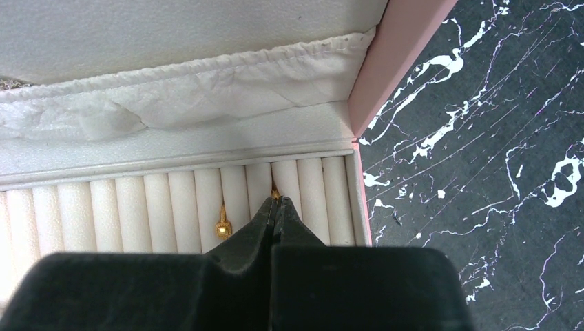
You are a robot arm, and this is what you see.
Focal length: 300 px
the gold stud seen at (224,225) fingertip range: 3.0 centimeters.
